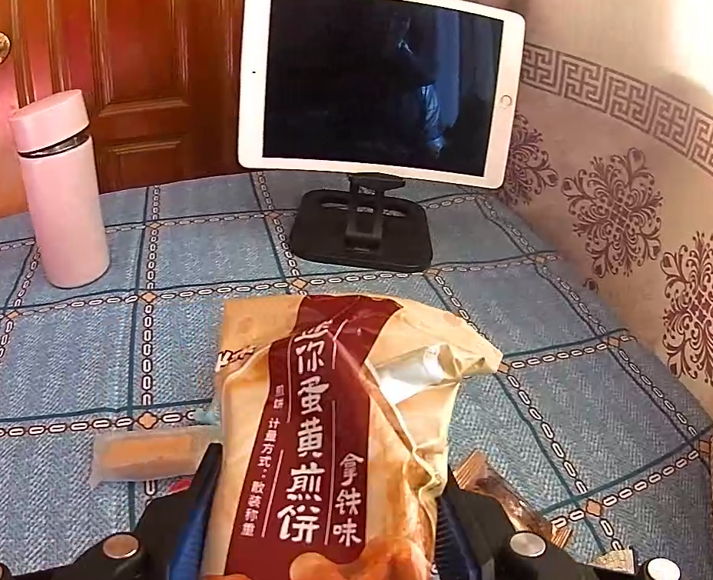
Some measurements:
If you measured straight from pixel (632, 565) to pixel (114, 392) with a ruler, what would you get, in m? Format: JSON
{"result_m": 0.345}
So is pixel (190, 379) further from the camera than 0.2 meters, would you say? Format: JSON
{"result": true}
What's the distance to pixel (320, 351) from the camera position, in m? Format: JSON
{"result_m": 0.100}
